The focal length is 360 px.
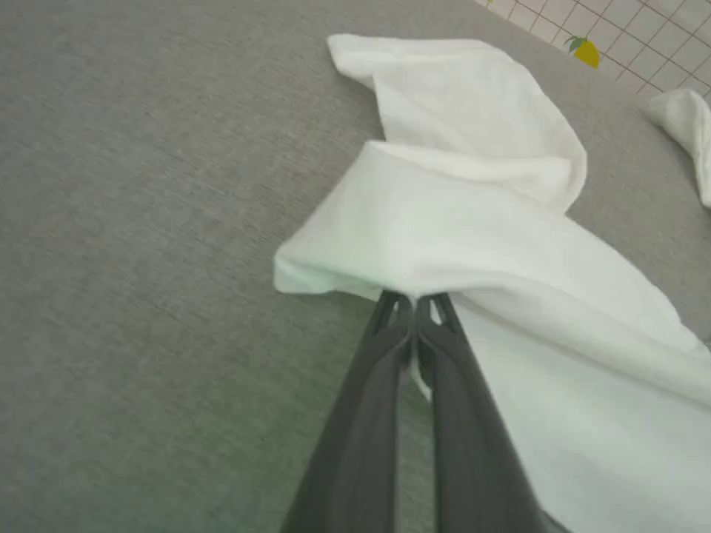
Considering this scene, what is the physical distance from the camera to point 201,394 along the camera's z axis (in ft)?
0.38

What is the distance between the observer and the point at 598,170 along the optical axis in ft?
0.61

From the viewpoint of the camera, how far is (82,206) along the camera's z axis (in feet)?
0.46

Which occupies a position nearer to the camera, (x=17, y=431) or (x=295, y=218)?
(x=17, y=431)

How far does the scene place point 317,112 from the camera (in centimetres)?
17.6

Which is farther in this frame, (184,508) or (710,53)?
(710,53)

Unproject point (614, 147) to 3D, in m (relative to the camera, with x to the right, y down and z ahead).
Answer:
(0.157, -0.073, 0.201)

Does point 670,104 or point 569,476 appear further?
point 670,104

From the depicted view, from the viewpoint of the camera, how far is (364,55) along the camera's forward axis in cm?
18.5

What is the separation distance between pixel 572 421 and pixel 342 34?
22.8 centimetres

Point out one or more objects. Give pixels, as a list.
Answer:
- garment [492, 244]

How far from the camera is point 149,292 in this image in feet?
0.42

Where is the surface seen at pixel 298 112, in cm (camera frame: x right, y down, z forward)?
(-2.7, -7.4, 17.4)

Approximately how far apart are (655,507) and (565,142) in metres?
0.17

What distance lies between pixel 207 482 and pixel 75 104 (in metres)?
0.16

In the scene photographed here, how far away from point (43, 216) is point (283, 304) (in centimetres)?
8.9

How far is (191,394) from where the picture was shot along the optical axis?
11.6cm

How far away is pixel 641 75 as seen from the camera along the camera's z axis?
613 mm
